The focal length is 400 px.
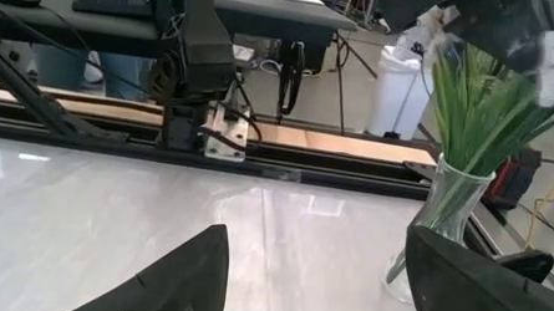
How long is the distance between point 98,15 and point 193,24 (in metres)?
0.46

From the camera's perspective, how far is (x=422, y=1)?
0.21 m

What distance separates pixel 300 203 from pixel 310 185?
0.04 meters

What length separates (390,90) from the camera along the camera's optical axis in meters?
2.73

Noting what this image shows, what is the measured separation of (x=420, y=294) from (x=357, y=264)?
0.33m

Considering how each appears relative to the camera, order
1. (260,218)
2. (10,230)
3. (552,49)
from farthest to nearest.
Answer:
(260,218) → (10,230) → (552,49)

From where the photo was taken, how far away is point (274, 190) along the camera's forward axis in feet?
1.64

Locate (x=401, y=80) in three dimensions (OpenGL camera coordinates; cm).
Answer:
(83.2, 50.0, -269.0)

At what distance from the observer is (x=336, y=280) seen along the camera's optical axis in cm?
38.6

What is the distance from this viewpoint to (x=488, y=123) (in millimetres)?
277

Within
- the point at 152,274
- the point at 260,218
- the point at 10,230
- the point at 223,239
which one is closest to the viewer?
the point at 152,274

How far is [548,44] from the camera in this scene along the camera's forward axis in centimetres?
23.9

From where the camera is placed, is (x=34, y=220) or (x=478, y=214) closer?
(x=34, y=220)

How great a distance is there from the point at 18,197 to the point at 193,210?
0.17 meters

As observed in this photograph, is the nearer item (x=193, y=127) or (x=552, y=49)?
(x=552, y=49)

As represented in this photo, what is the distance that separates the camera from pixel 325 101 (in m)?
3.16

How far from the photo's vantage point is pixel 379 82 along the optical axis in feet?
9.10

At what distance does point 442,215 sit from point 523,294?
0.893 ft

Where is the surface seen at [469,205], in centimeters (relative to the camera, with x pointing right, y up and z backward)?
(15.1, -4.0, -30.8)

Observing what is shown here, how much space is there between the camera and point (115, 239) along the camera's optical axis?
377mm

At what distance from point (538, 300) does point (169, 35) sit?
476mm

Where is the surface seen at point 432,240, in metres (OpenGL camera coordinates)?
(0.037, -0.020, -0.093)

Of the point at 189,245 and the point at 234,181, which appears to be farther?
the point at 234,181
